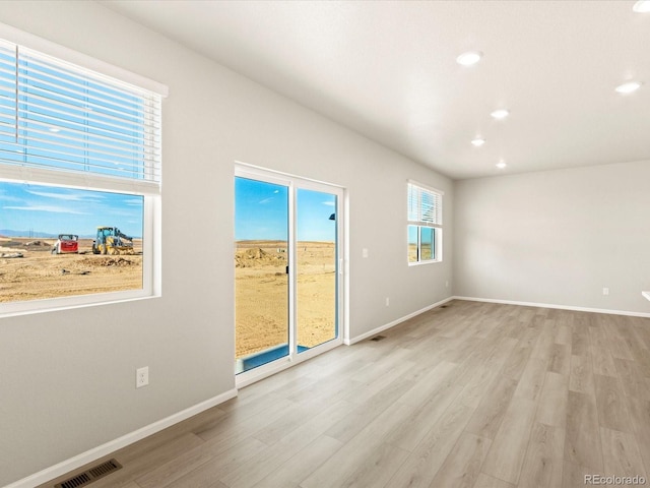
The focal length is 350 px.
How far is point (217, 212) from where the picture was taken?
283 cm

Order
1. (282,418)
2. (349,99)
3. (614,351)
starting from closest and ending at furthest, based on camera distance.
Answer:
(282,418) → (349,99) → (614,351)

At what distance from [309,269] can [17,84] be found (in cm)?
283

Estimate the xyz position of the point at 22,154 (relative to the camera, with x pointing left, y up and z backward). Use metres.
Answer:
(1.60, 0.48, -1.85)

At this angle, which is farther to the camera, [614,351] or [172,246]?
[614,351]

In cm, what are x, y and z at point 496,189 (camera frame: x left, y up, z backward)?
(-363, 115, -745)

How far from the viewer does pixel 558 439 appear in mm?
2338

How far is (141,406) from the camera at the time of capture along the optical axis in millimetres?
2332

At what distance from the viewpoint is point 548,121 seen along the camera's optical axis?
408cm

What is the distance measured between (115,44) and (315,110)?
2.04 metres

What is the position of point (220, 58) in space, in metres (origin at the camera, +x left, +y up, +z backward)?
(0.82, 1.45, -2.75)

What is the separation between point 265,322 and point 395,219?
2.88m

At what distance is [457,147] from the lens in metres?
5.31

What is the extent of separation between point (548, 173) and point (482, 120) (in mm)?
3766

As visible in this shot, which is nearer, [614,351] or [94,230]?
[94,230]

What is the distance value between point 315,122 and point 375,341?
2807 millimetres

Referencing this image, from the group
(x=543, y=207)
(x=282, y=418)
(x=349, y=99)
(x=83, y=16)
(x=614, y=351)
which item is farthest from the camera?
(x=543, y=207)

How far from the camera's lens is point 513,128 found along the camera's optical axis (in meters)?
4.37

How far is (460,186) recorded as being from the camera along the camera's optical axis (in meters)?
7.92

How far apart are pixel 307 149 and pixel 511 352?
3338 mm

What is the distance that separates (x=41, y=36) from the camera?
190cm

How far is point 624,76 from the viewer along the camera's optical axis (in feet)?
9.74

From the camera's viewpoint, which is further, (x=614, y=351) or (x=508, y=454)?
(x=614, y=351)
